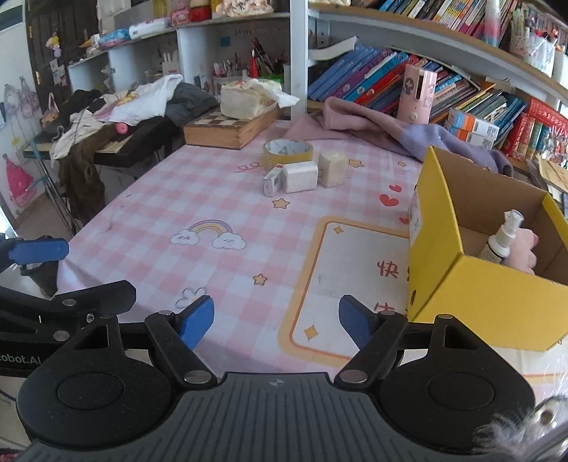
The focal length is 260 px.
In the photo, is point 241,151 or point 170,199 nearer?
point 170,199

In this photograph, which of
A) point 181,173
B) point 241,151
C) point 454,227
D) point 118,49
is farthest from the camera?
point 118,49

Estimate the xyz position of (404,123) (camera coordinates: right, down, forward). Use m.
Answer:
(0.293, -0.256, 0.511)

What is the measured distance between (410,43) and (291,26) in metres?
0.40

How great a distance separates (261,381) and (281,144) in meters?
0.48

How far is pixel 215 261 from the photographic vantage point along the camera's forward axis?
1.046ft

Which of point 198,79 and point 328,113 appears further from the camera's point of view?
point 198,79

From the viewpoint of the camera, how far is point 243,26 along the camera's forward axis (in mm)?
761

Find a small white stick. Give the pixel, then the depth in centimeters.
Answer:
(272, 184), 39.8 centimeters

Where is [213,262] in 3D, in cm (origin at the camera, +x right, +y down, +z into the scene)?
(-7.6, 3.1, 31.8)

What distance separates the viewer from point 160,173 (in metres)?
0.48

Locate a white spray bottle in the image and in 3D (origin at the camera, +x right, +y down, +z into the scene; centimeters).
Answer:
(502,238), at (25.2, 0.2, 21.3)

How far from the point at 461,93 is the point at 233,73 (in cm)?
73.3

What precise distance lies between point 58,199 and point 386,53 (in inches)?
51.28

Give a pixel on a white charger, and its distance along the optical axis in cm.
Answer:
(300, 177), 40.1 cm

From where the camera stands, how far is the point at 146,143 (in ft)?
1.97

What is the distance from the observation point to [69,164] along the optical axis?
594 millimetres

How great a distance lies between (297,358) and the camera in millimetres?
231

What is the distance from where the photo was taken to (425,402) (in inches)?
1.66

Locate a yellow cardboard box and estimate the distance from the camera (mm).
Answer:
(462, 284), 178 mm

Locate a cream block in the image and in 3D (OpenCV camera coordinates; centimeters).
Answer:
[333, 168], at (9.2, -10.9, 40.6)

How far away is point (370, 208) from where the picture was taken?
1.286ft

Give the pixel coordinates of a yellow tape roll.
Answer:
(288,151)
